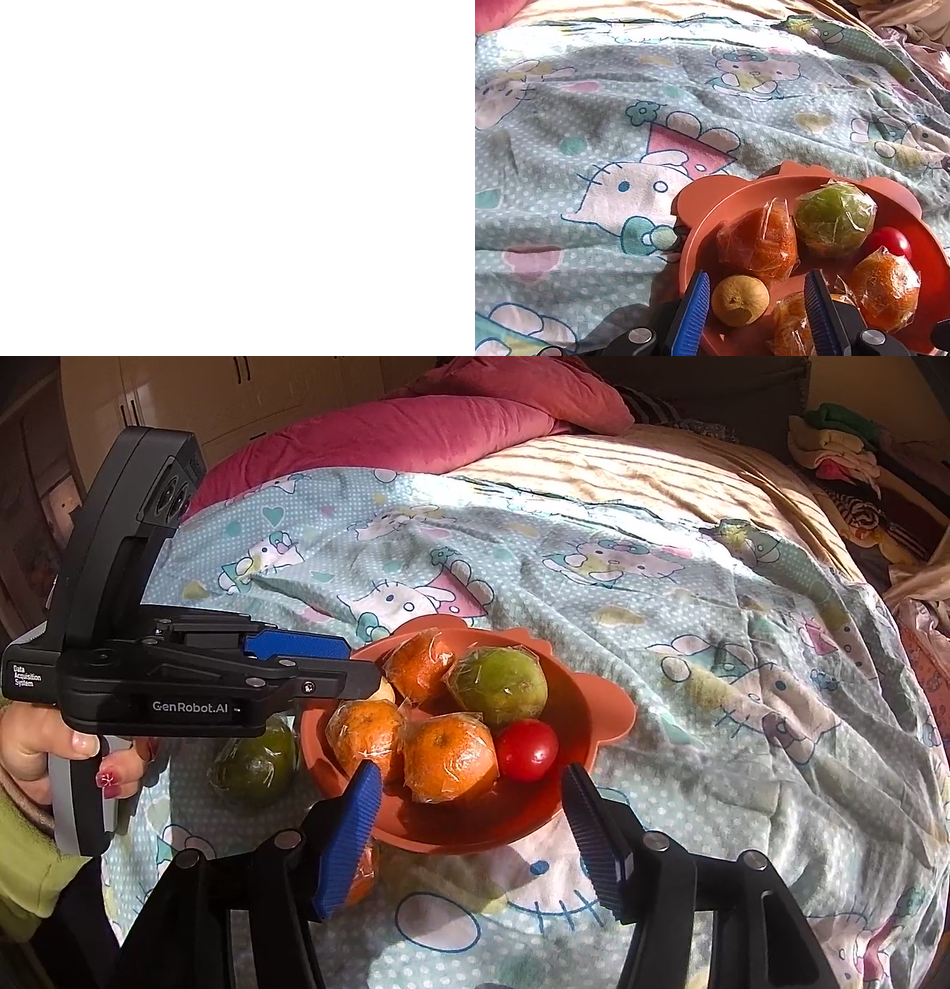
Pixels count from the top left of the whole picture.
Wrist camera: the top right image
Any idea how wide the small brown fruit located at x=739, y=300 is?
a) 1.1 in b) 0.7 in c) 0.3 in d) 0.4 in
a)
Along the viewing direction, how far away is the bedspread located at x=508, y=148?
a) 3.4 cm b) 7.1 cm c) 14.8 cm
c)
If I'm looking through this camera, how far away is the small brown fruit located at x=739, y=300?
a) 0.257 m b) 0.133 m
b)
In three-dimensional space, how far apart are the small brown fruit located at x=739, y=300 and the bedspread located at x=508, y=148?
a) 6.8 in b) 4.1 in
a)
